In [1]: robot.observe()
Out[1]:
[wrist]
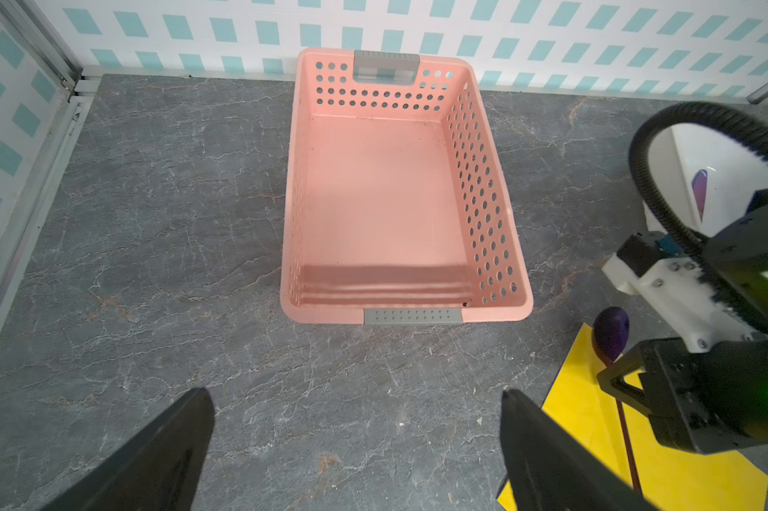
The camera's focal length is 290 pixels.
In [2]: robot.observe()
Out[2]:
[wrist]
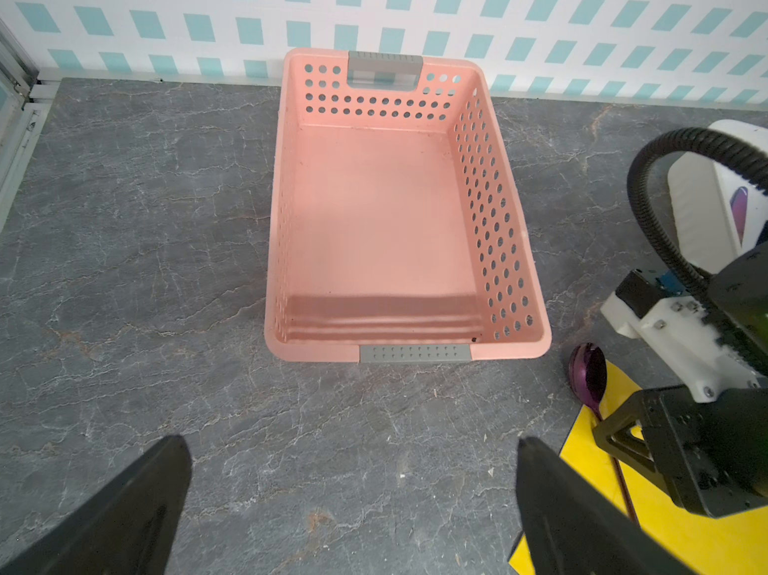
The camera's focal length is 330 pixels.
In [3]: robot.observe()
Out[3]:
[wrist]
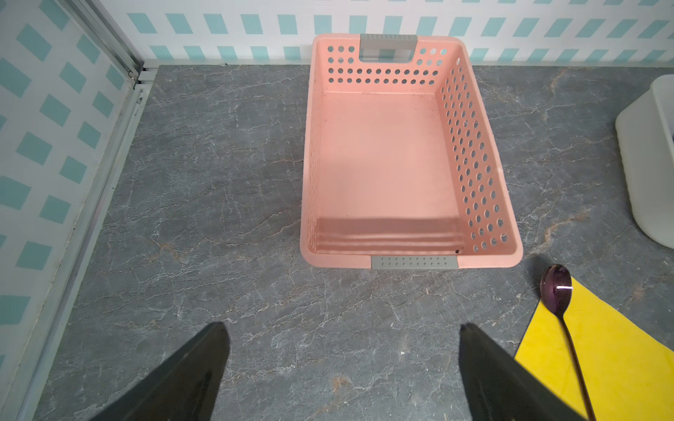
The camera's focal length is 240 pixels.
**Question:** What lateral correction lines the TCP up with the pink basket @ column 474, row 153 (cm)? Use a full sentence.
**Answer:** The arm's lateral step to align the jaws with the pink basket @ column 474, row 153 is 17.0 cm to the right.

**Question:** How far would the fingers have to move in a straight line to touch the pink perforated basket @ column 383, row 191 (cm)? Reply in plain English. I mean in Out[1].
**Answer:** Straight-line range from the fingertips to the pink perforated basket @ column 383, row 191: 30.0 cm.

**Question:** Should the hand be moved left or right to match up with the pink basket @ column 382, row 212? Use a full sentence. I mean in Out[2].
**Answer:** Compared with the jaws, the pink basket @ column 382, row 212 is off to the right.

